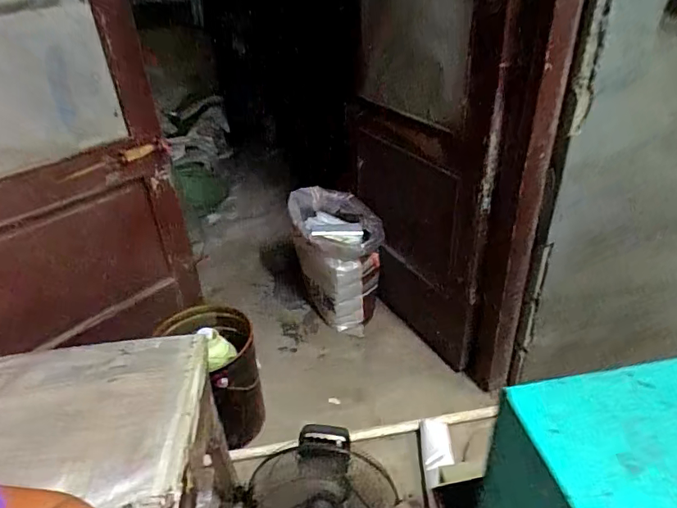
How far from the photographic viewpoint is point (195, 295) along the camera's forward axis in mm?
1792

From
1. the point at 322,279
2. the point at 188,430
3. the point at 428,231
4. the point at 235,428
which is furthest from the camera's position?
the point at 322,279

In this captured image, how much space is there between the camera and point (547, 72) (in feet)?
3.301

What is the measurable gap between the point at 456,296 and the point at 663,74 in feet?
2.575

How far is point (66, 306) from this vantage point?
1.383 m

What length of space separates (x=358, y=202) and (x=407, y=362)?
2.013 ft

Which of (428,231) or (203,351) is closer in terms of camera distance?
(203,351)

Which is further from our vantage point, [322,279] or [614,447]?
[322,279]

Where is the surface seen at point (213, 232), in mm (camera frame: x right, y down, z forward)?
(-608, -106, 2323)

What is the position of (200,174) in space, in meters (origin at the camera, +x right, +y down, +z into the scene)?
(-0.662, -0.379, 2.290)

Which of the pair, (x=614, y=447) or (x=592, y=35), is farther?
(x=592, y=35)

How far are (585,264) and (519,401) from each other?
1.090 m

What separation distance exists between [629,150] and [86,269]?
4.820 feet

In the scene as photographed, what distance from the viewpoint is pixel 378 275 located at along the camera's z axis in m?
1.691

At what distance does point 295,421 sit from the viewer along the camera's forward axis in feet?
4.716

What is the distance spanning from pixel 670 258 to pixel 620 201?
0.259m

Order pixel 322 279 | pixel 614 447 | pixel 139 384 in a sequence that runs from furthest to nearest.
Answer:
pixel 322 279 → pixel 139 384 → pixel 614 447

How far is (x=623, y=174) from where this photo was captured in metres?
1.118

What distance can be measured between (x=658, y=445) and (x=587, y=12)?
932 millimetres

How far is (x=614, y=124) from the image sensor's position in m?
1.048

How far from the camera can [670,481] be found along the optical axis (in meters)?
0.262

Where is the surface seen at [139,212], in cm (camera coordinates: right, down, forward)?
(-63.0, -13.1, 151.5)

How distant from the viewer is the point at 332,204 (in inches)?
70.50
